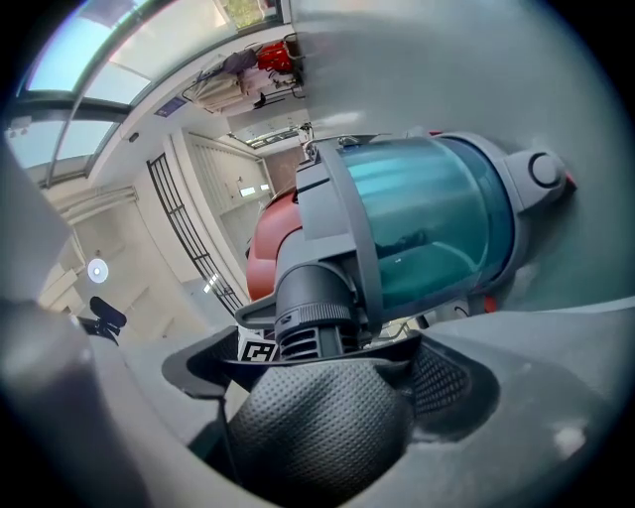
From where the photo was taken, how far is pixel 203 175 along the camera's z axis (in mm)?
2510

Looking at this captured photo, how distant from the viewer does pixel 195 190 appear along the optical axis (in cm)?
232.8

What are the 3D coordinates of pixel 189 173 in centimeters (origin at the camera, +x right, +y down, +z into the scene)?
(-250.9, -157.8, 215.2)

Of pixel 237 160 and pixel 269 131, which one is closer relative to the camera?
pixel 269 131

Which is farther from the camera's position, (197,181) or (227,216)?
(227,216)

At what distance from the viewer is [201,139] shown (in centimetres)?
244.7

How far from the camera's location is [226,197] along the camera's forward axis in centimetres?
365.2

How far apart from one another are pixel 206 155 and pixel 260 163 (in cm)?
453.3

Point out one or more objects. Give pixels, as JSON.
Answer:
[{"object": "black ribbed inlet", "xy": [313, 299]}, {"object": "clear teal canister", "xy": [427, 229]}, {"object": "textured bag", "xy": [317, 428]}]

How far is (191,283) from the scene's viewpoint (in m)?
4.243

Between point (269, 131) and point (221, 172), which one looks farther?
point (221, 172)

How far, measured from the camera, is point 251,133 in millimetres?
2640

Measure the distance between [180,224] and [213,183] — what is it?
4.316 feet

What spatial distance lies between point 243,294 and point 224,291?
797 millimetres

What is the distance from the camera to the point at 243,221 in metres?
4.355

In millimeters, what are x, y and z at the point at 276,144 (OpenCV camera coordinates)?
(-1924, -5000, 5779)

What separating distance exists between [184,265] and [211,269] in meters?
0.956

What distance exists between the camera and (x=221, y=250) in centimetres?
299.2
